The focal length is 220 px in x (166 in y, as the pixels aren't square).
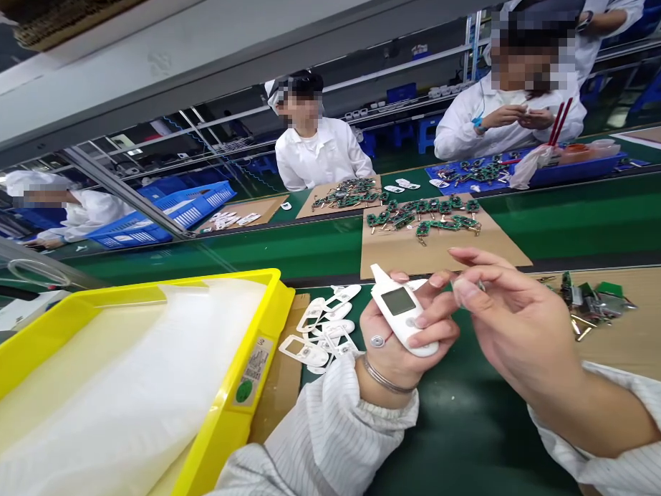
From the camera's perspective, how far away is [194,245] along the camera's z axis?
3.381ft

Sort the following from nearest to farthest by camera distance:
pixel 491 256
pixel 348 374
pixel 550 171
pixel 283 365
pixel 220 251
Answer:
pixel 491 256 < pixel 348 374 < pixel 283 365 < pixel 550 171 < pixel 220 251

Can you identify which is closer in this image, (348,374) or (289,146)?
(348,374)

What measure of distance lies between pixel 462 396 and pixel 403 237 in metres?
0.38

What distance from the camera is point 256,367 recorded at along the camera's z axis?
34.4cm

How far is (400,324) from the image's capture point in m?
0.20

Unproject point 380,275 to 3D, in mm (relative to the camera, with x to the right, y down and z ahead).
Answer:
(48, 35, 211)

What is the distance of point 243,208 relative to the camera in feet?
3.60

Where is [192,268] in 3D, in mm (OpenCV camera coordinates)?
(-682, 134, 1178)

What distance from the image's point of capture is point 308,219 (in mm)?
813

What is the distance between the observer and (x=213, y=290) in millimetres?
498

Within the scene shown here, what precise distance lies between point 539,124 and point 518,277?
96.7 cm

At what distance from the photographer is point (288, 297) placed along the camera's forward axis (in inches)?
17.96

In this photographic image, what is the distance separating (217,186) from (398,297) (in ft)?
4.53

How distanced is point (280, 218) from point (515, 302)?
820mm

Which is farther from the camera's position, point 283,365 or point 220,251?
point 220,251

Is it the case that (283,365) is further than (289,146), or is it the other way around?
(289,146)

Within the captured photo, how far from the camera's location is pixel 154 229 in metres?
0.97

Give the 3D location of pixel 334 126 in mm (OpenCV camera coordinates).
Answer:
(20, -745, 1027)

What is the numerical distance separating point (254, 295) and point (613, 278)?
593mm

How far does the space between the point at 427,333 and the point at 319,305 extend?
0.29 metres

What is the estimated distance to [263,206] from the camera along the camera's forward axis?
1039 millimetres

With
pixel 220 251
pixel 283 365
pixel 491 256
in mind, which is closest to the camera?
pixel 491 256
